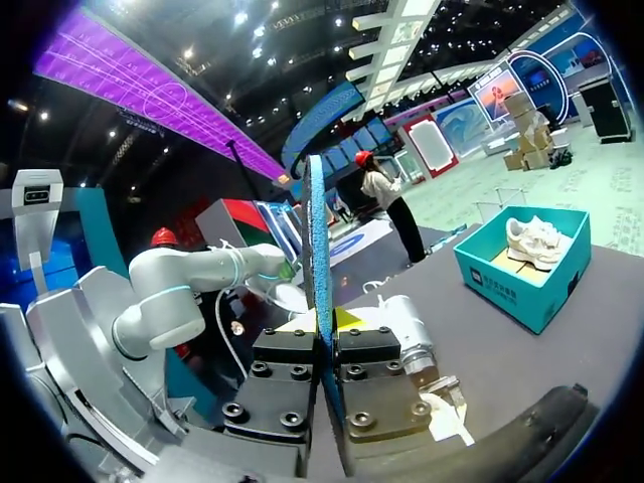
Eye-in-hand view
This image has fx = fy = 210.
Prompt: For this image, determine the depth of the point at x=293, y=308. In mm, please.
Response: 569 millimeters

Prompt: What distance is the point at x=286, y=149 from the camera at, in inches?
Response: 309.3 inches

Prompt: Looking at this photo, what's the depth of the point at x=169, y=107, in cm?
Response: 399.9 centimeters

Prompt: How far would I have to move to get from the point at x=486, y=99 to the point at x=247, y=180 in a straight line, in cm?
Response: 928.6 centimeters

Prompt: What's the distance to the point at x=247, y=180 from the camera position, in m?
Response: 7.530 meters

